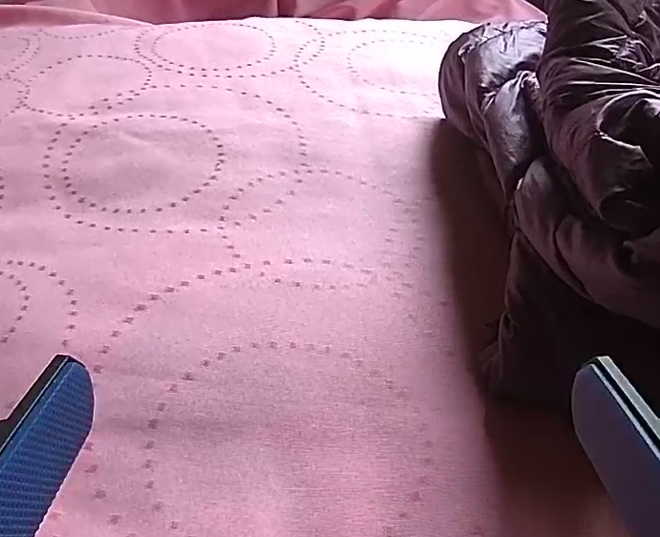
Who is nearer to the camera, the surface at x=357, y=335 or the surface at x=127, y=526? the surface at x=127, y=526
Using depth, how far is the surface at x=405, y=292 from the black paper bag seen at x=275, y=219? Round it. not visible
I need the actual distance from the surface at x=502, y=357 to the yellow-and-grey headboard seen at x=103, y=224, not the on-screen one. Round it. no yellow-and-grey headboard in view
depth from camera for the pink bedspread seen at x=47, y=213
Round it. 29 centimeters
